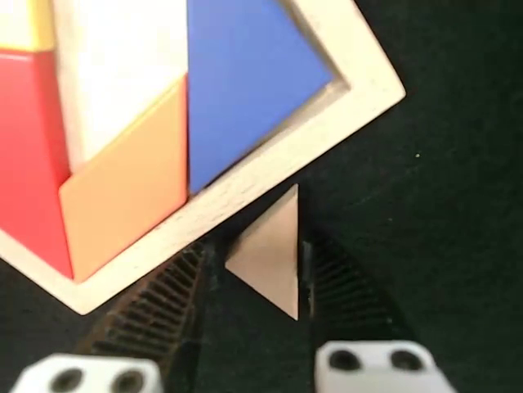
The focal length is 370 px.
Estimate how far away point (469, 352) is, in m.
0.14
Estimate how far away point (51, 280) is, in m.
0.12
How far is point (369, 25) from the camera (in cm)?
9.2
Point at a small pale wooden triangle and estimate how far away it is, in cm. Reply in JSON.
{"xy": [262, 259], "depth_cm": 11.5}
